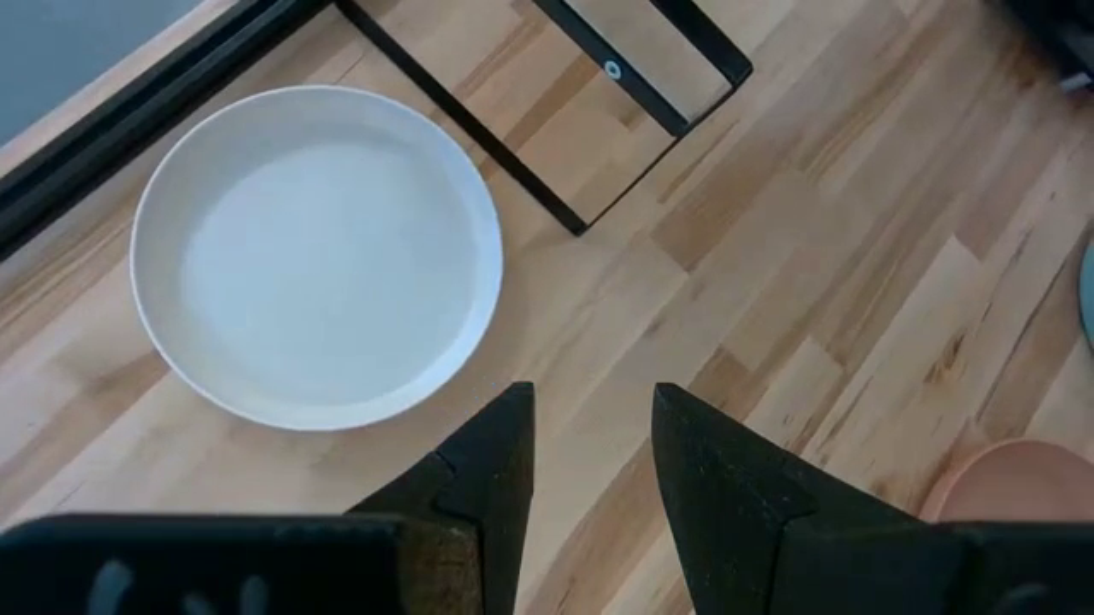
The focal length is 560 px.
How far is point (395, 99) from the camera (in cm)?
33.4
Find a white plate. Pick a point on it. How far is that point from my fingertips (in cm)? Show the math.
Where the fingertips would meet: at (602, 409), depth ≈ 11.0 cm
White plate: at (317, 248), depth ≈ 31.3 cm
Forward = object depth - fingertip depth = 31.3 - 11.0 = 20.3 cm
Right of the fingertips ≈ -14.3 cm
Down from the fingertips ≈ -5.5 cm
Straight-line distance = sqrt(forward^2 + right^2 + down^2) = sqrt(20.3^2 + (-14.3)^2 + (-5.5)^2) = 25.4 cm
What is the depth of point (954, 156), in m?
0.426
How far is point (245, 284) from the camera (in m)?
0.302
